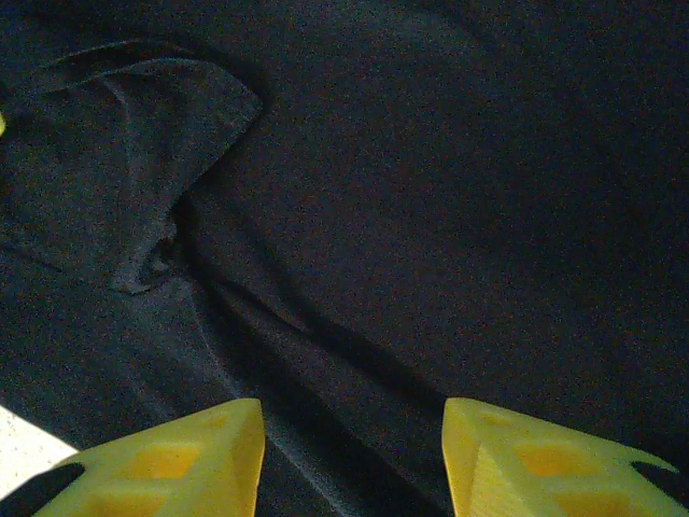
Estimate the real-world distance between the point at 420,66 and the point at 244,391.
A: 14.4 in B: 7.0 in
B
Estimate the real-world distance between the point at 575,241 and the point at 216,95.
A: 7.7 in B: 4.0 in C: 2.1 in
A
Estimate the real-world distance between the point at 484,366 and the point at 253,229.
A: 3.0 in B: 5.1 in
B
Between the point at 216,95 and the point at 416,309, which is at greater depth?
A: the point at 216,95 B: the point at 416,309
A
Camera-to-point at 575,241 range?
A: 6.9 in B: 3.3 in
A
